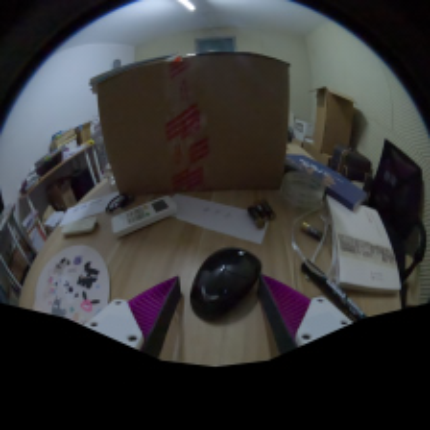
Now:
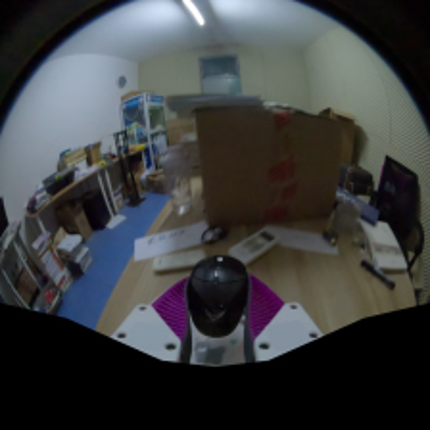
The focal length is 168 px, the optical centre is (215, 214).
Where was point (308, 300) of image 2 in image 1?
hidden
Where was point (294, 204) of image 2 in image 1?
[211, 168]
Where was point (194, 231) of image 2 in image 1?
[109, 199]
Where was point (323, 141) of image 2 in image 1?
[246, 81]
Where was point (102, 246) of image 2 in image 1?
hidden
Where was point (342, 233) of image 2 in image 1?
[287, 212]
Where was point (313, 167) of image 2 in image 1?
[233, 117]
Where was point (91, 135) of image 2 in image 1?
[82, 116]
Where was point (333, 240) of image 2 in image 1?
[257, 220]
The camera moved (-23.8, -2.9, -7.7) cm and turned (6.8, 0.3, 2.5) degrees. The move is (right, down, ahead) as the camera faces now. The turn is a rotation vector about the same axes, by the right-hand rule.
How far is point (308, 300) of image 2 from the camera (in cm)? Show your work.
Match in image 1: hidden, so can't triangulate
Depth by eye: about 24.8 cm
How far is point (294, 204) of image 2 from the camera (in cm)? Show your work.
Match in image 1: (211, 168)
Lens distortion: too large to triangulate
Depth by eye: about 44.1 cm
